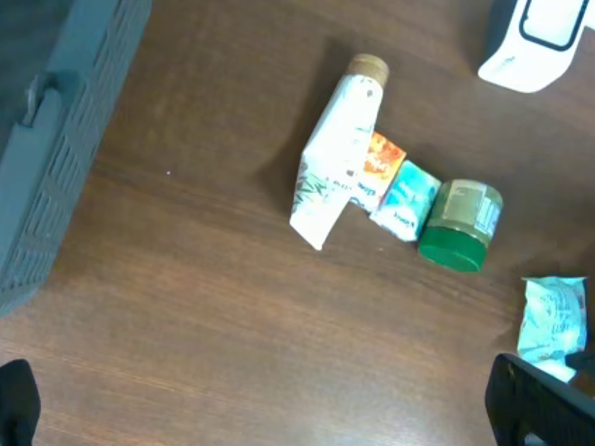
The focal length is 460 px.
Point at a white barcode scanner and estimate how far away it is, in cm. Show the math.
Position in the image: (540, 4)
Opposite edges: (489, 17), (578, 37)
Apparent size = sqrt((578 - 489)^2 + (37 - 17)^2) = 91 px
Actual size ≈ 10.3 cm
Depth = focal length * actual size / apparent size = 460 * 10.3 / 91 = 52.1 cm
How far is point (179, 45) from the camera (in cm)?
49.1
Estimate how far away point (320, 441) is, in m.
0.469
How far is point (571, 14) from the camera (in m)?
0.513
